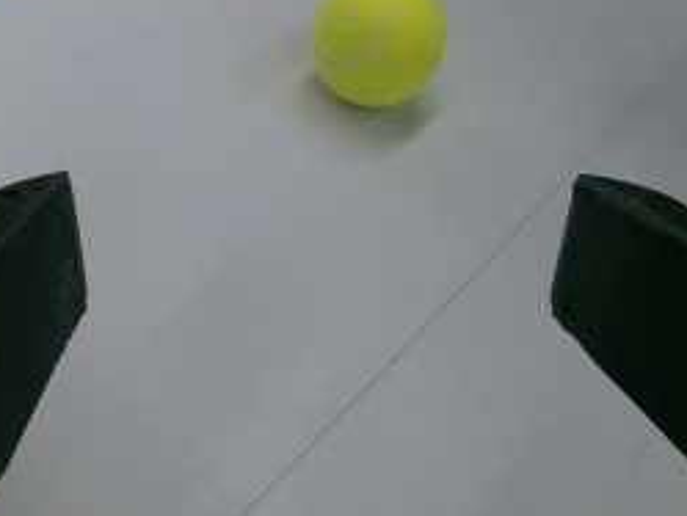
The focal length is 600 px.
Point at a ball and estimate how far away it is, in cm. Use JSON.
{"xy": [379, 37], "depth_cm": 27.3}
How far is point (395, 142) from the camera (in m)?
0.309
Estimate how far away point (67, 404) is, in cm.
20.7
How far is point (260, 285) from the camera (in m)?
0.246
